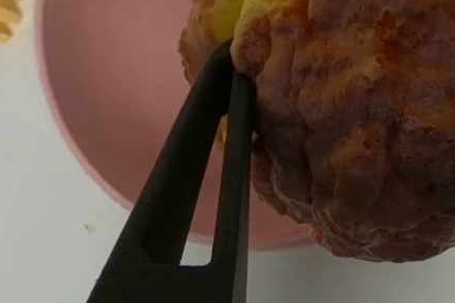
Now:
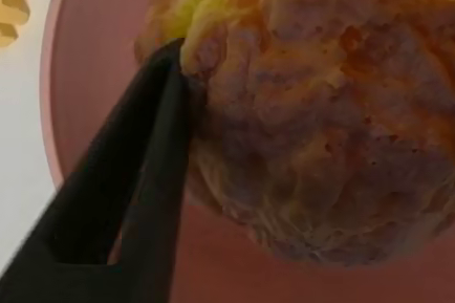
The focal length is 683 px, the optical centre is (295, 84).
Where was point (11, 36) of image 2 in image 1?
[7, 33]
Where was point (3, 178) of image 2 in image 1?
[6, 150]
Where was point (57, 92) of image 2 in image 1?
[47, 39]
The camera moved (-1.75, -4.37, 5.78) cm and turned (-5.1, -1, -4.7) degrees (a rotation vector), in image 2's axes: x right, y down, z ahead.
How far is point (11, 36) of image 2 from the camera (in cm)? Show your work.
Same point in image 1: (7, 33)
Lens distortion: small
Corrected for the turn = (7, 33) rotated by (5.1, 1, 4.7) degrees = (25, -51)
Disparity in y = -51 - 36 = -87 px
Pixels from centre = -51 - 84 = -135 px
Depth = (focal length · move down - pixels from centre · move ahead) / disparity = (683 · (-4.37) - (-135) · 5.78) / (-87) = (-2984.71 - (-780.3)) / (-87) = -2204.41 / (-87) = 25.3 cm
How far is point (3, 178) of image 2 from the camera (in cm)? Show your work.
Same point in image 1: (6, 150)
Lens distortion: small
Corrected for the turn = (6, 150) rotated by (5.1, 1, 4.7) degrees = (19, 66)
Disparity in y = 66 - 178 = -112 px
Pixels from centre = 66 - 84 = -18 px
Depth = (focal length · move down - pixels from centre · move ahead) / disparity = (683 · (-4.37) - (-18) · 5.78) / (-112) = (-2984.71 - (-104.04)) / (-112) = -2880.67 / (-112) = 25.7 cm
